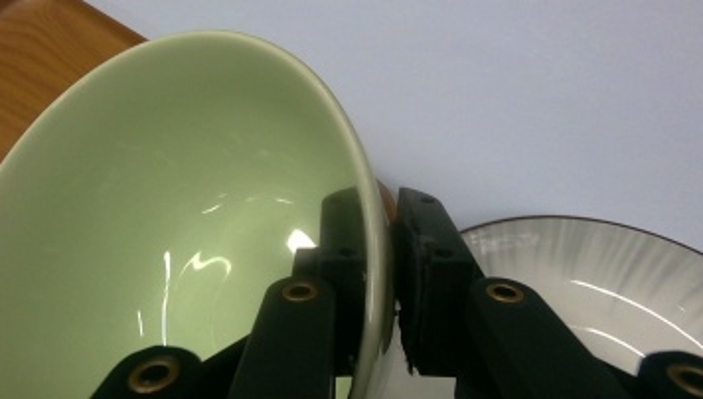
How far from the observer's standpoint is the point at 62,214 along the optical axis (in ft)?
0.459

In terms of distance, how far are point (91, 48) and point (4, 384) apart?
26.2cm

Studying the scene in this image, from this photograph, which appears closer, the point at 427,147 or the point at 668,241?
the point at 668,241

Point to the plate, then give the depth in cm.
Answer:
(628,285), 16.7 cm

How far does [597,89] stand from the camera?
0.237 m

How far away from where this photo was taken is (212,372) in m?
0.062

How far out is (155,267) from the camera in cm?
16.3

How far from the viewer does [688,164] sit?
209 millimetres

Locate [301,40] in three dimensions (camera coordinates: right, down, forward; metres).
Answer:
(-0.033, -0.105, 0.283)

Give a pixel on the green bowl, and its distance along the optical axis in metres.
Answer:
(155, 243), 0.163 metres

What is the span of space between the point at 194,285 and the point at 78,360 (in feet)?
0.146

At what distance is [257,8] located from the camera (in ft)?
0.997

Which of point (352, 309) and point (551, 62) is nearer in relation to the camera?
point (352, 309)

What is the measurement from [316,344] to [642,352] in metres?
0.157

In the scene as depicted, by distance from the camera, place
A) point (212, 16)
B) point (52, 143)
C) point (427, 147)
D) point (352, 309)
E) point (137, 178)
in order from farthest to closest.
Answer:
point (212, 16) → point (427, 147) → point (137, 178) → point (52, 143) → point (352, 309)

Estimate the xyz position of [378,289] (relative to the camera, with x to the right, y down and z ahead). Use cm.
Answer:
(0.5, 1.6, 7.6)

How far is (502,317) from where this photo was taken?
2.51 inches

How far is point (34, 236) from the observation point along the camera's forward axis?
132 mm

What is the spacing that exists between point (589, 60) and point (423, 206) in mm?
211
